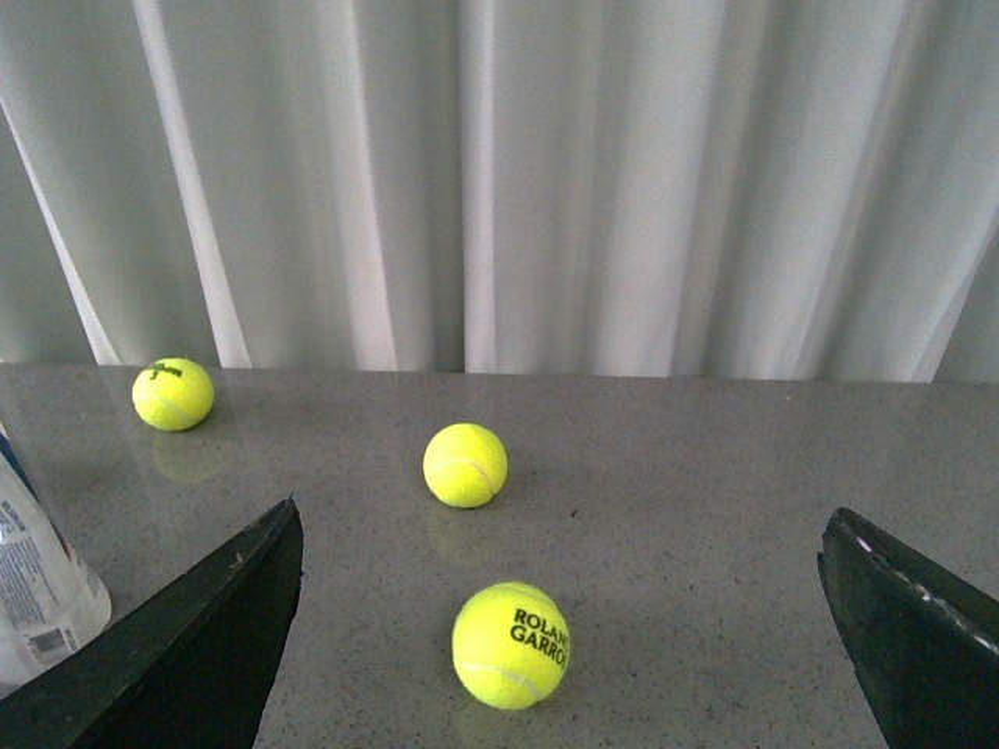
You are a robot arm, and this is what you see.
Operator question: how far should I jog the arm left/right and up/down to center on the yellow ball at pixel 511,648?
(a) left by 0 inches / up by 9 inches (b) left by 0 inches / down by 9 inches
(b) left by 0 inches / down by 9 inches
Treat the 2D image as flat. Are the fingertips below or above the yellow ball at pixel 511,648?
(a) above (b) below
(a) above
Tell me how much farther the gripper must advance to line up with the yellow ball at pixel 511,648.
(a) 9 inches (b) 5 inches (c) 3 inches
(b) 5 inches
